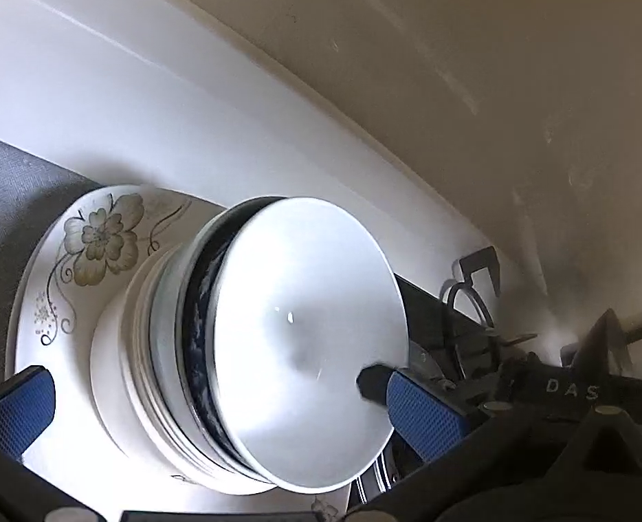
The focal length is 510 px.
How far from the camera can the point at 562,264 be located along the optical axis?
2.746 feet

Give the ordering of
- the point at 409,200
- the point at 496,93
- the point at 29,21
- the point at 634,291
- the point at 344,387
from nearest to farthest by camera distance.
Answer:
the point at 344,387 → the point at 29,21 → the point at 496,93 → the point at 409,200 → the point at 634,291

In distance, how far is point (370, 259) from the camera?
0.679 ft

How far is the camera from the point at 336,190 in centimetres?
51.9

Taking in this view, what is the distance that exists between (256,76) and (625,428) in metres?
0.42

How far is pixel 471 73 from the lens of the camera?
18.48 inches

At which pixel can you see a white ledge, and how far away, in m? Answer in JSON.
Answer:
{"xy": [75, 16], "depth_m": 0.322}

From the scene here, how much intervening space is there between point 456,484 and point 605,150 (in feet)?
2.11

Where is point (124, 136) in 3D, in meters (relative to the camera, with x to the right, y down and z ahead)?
(-0.132, -0.085, 0.321)

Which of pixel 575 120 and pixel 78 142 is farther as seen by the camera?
pixel 575 120

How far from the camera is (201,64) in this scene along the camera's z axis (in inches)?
16.20

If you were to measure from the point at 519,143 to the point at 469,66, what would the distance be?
14.7 cm

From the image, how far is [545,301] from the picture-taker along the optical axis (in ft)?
3.13

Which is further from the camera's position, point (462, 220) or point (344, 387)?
point (462, 220)

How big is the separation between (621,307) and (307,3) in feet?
3.28

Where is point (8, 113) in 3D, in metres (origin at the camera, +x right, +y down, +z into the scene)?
(-0.182, -0.088, 0.252)

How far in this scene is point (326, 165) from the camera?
52.0 centimetres

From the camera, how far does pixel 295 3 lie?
1.272 feet
